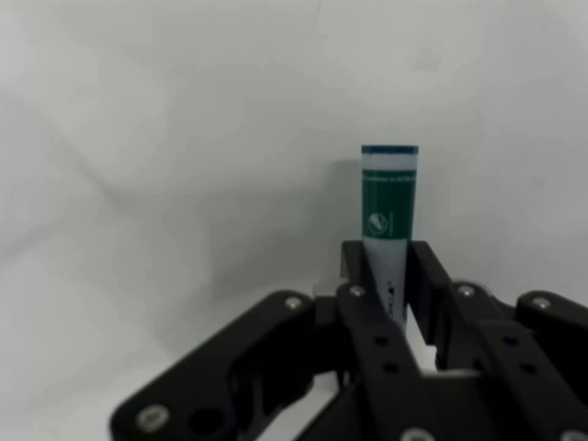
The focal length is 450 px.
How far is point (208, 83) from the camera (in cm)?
20.1
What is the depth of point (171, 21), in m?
0.197
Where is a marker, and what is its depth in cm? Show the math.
Location: (389, 161)
Edge pixels: (362, 237), (410, 237)
Apparent size = 410 - 362 = 48 px
True size ≈ 1.7 cm
Depth = focal length × true size / apparent size = 450 × 1.7 / 48 = 15.9 cm
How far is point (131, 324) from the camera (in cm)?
22.3
